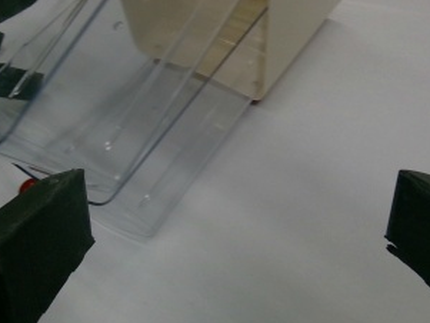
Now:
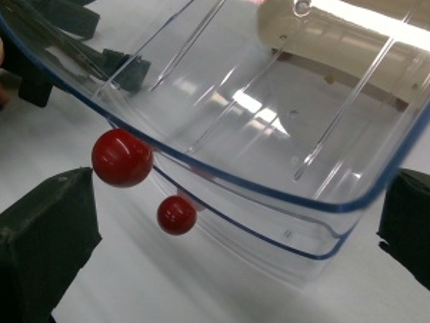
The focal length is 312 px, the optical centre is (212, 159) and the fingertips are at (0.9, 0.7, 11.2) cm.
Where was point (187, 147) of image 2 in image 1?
[69, 145]
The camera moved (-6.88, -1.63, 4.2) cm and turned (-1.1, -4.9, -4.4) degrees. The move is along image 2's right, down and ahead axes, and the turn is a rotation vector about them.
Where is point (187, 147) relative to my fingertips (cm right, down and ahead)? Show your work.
Same point in image 1: (69, 145)
Lens distortion: small
With the camera's turn undone = (69, 145) rotated by (1.1, 4.9, 4.4) degrees = (102, 130)
Disparity in x = 102 - 187 = -85 px
Pixels from centre = 102 - 212 = -110 px
Depth = (focal length * move right - pixels from centre * move ahead) / disparity = (312 * (-6.88) - (-110) * 4.2) / (-85) = (-2146.56 - (-462)) / (-85) = -1684.56 / (-85) = 19.8 cm
Right of the camera = (x - centre x) * depth / focal length = (187 - 212) * 19.8 / 312 = -1.6 cm
Down from the camera = (y - centre y) * depth / focal length = (147 - 159) * 19.8 / 312 = -0.8 cm
Offset = (right, down, depth) - fingertips = (-1.6, -0.8, 19.8) - (0.9, 0.7, 11.2) = (-2.5, -1.5, 8.6) cm
Between the fingers? no
